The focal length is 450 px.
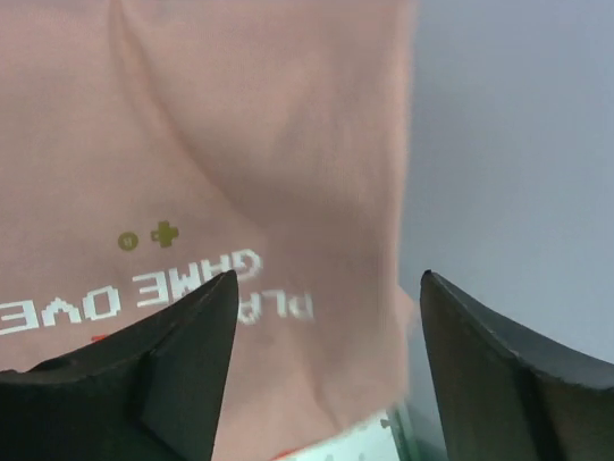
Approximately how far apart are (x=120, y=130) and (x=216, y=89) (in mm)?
50

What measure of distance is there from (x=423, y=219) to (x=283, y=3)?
0.530 ft

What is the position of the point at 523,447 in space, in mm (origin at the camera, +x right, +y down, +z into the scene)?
(34, 34, 68)

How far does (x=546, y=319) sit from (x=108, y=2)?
28.9 cm

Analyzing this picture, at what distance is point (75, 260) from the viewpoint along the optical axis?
0.206 meters

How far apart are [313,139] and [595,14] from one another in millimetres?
147

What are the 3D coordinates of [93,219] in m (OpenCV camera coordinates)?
(-0.097, -0.005, 0.207)

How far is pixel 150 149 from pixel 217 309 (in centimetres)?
12.9

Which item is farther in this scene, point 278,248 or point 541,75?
point 278,248

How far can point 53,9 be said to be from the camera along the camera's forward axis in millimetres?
198

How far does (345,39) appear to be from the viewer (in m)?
0.270

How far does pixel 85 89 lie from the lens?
0.663 feet

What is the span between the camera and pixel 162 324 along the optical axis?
0.099 meters

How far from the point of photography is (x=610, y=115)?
0.191 meters

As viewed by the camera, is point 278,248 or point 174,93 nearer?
point 174,93

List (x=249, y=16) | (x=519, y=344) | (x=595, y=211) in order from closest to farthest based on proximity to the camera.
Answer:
(x=519, y=344)
(x=595, y=211)
(x=249, y=16)

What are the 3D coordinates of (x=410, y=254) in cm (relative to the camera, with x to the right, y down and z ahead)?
(7.6, 1.8, 32.6)

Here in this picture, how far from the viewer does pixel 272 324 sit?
10.53 inches

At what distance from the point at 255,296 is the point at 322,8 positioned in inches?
6.92

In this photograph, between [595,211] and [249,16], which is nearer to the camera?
[595,211]

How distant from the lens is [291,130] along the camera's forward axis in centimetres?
25.2

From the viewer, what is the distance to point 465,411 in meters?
0.098

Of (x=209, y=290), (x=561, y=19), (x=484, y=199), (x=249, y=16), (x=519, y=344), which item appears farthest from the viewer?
(x=484, y=199)
